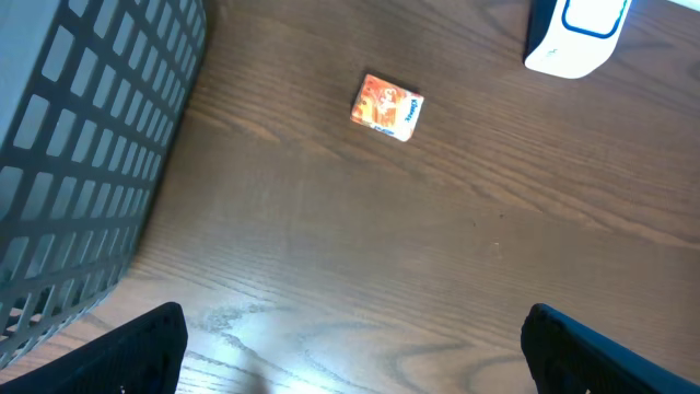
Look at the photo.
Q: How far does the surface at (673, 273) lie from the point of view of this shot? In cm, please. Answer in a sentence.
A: From the viewpoint of this photo, the surface at (673, 273) is 48.0cm away.
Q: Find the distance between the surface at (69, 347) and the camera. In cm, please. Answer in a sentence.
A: From the viewpoint of this photo, the surface at (69, 347) is 38.3cm away.
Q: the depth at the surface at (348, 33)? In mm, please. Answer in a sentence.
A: The range from the camera to the surface at (348, 33) is 447mm.
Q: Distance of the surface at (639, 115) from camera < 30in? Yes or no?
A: yes
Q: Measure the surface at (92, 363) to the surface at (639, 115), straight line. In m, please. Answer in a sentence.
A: The distance from the surface at (92, 363) to the surface at (639, 115) is 0.637m.
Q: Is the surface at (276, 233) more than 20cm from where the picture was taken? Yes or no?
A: yes
